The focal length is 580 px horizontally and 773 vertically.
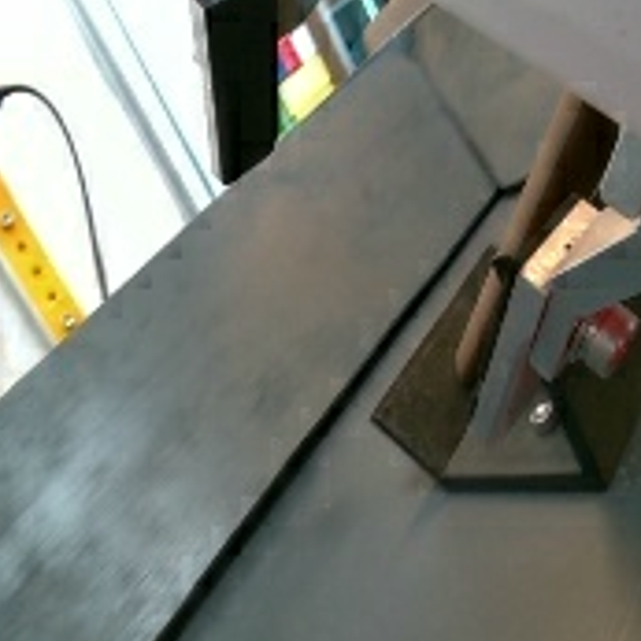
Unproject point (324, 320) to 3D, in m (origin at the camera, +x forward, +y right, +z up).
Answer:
(0.457, 0.003, -0.001)

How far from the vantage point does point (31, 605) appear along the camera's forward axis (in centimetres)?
33.6

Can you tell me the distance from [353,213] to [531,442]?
317 mm

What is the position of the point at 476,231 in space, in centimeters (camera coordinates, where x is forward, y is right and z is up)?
(51.5, 13.6, 5.8)

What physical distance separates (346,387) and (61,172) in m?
0.33

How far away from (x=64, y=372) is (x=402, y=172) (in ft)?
1.07

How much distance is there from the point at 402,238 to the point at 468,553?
0.31m

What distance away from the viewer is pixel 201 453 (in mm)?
391

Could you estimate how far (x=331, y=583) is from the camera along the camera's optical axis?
0.27 meters

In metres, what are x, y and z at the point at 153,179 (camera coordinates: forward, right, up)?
(0.604, -0.171, 0.107)

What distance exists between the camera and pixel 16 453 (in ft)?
1.29

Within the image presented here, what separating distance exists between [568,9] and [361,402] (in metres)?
0.35

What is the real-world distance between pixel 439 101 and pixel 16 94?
41.5 centimetres

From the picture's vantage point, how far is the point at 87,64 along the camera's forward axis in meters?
0.58

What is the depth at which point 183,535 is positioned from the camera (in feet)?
1.18

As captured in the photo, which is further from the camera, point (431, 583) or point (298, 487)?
point (298, 487)

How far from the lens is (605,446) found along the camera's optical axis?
203mm

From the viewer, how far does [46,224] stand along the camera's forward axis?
1.807 ft

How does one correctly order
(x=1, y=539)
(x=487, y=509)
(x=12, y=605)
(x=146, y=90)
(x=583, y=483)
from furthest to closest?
(x=146, y=90), (x=1, y=539), (x=12, y=605), (x=487, y=509), (x=583, y=483)

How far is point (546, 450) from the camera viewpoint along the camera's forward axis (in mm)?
226

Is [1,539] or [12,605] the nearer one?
[12,605]

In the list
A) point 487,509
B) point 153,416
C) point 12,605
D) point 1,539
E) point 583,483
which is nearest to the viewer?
point 583,483

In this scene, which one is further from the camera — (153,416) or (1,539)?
(153,416)
